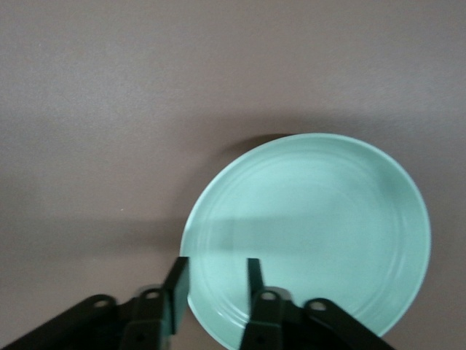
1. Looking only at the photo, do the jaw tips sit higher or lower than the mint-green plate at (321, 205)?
lower
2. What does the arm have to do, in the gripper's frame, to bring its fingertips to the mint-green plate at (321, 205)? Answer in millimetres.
82 millimetres to the right, 33 millimetres up and 74 millimetres forward
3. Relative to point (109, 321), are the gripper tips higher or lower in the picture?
higher
